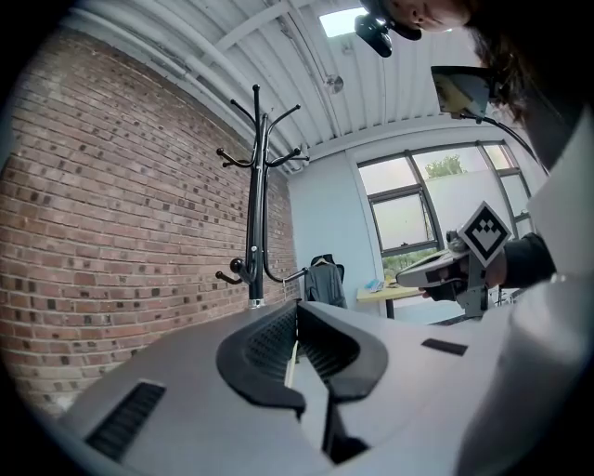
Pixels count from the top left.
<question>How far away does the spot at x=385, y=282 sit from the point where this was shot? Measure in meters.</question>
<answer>1.35 m.</answer>
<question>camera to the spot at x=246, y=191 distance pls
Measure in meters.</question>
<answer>1.33 m.</answer>
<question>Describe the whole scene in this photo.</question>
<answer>The view looks past a gripper with dark, textured jaws into a room with a brick wall, a white ribbed ceiling and large windows. A black coat stand rises in the middle, with a dark garment hanging farther back. On the right, part of a person is visible, along with a device bearing a black and white square marker.</answer>
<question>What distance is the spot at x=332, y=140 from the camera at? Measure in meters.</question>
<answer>2.06 m.</answer>
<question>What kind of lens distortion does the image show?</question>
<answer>Strong fisheye distortion, with dark rounded corners</answer>
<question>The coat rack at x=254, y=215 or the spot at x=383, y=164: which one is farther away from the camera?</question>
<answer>The spot at x=383, y=164.</answer>
